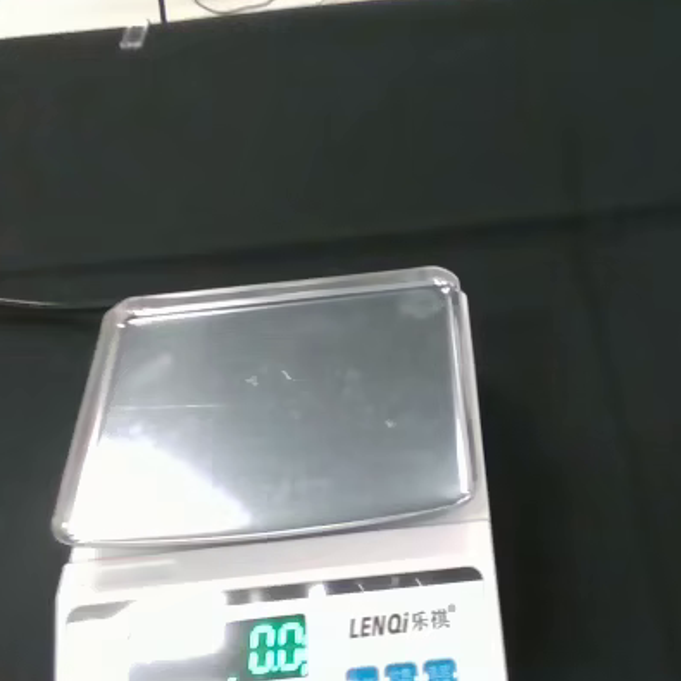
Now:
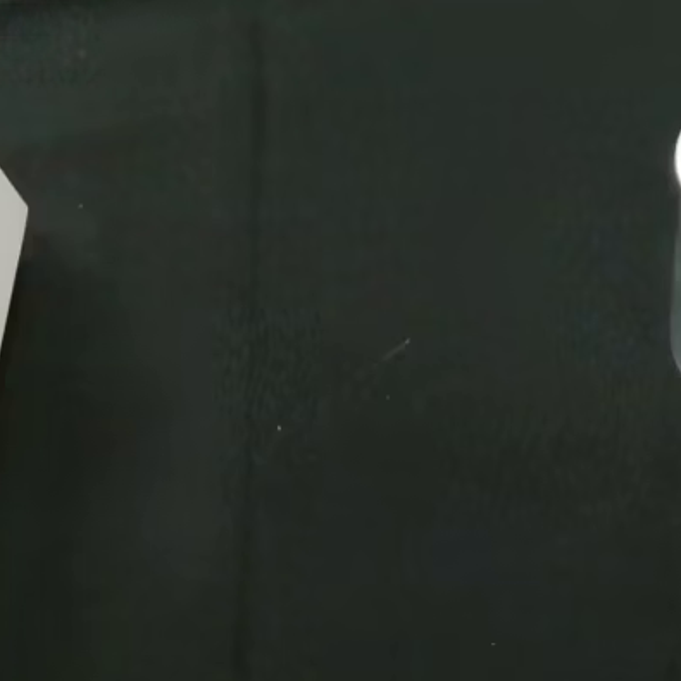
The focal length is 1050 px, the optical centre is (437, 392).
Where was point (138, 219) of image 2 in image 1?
[535, 362]
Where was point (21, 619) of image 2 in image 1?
[529, 573]
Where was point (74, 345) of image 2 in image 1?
[516, 431]
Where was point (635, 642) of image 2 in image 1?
out of view
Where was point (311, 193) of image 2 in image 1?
[639, 351]
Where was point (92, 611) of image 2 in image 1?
[569, 570]
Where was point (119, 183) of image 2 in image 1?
[517, 341]
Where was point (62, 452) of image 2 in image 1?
[527, 488]
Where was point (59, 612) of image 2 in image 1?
[551, 570]
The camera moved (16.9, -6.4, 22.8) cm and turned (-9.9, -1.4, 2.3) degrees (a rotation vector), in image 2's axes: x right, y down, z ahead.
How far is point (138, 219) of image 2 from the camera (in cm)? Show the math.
Match in image 1: (535, 362)
Lens distortion: small
With the camera's turn undone = (535, 362) rotated by (9.9, 1.4, -2.3) degrees = (558, 173)
Parallax in x = 558 - 138 = 420 px
Pixels from centre = 558 - 437 = 121 px
Depth = (focal length * move right - pixels from centre * move ahead) / parallax = (1050 * 16.9 - 121 * 22.8) / 420 = (17745 - 2758.8) / 420 = 14986.2 / 420 = 35.7 cm
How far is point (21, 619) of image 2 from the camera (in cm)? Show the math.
Match in image 1: (529, 573)
Lens distortion: small
With the camera's turn undone = (529, 573) rotated by (9.9, 1.4, -2.3) degrees = (557, 386)
Parallax in x = 557 - 21 = 536 px
Pixels from centre = 557 - 437 = 120 px
Depth = (focal length * move right - pixels from centre * move ahead) / parallax = (1050 * 16.9 - 120 * 22.8) / 536 = (17745 - 2736) / 536 = 15009 / 536 = 28.0 cm
